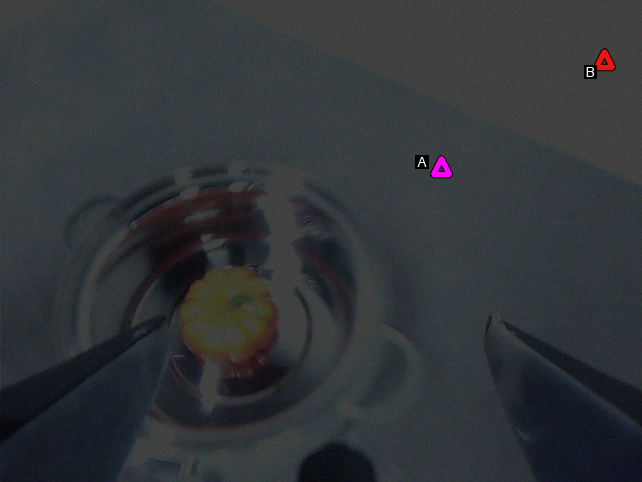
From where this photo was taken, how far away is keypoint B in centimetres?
52.8 cm

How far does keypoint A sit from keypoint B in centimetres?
21.7 cm

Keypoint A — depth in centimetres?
58.9 cm

